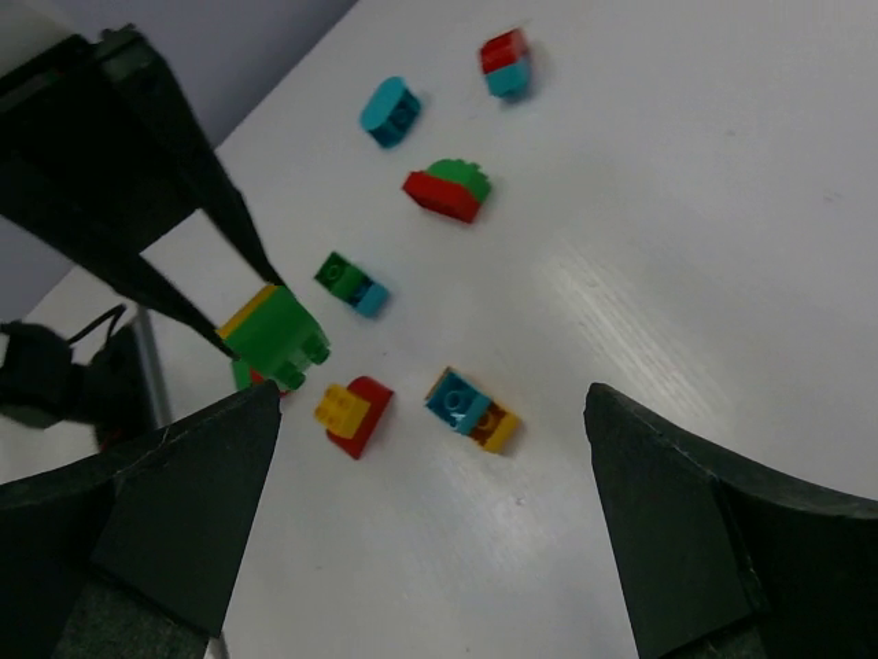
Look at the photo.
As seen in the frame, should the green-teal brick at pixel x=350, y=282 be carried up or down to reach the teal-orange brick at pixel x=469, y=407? down
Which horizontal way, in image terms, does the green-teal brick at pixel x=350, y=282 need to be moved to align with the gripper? right
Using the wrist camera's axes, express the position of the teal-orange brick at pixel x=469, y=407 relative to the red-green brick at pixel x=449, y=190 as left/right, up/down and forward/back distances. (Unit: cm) right 1 centimetre, down 16 centimetres, back 9 centimetres
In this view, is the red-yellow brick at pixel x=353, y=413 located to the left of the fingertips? yes
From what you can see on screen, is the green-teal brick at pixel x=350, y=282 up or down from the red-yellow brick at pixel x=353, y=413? up
